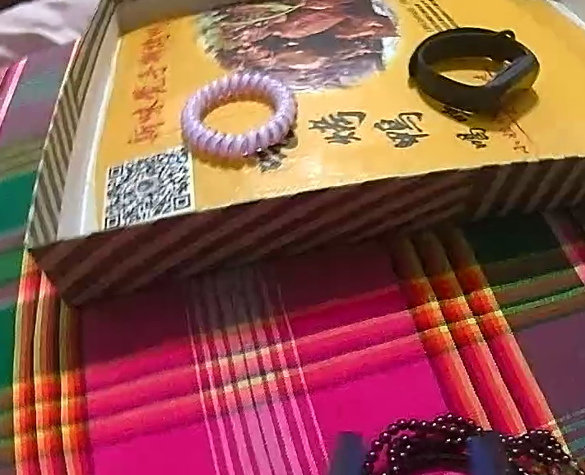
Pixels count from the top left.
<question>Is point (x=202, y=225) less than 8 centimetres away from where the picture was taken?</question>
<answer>No.</answer>
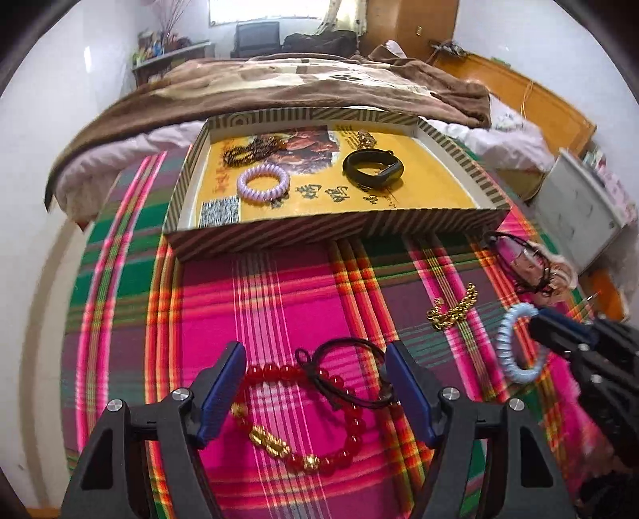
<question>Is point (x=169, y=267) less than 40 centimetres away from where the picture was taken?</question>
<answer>Yes.</answer>
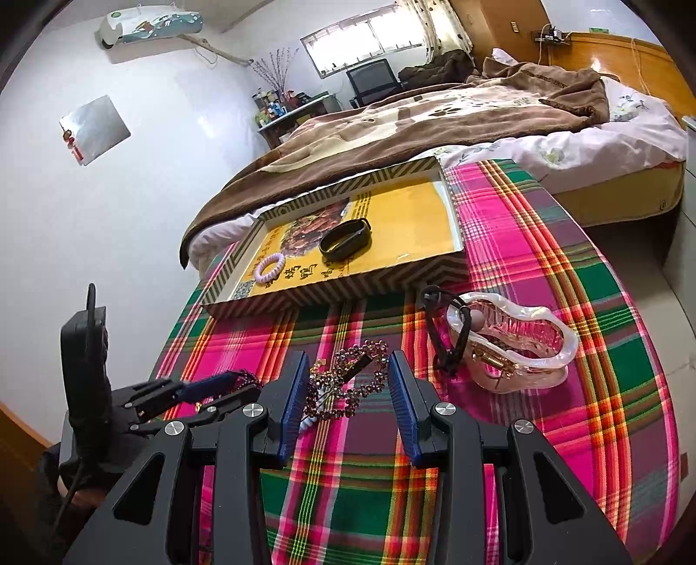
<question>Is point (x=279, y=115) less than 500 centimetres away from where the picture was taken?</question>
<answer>Yes.</answer>
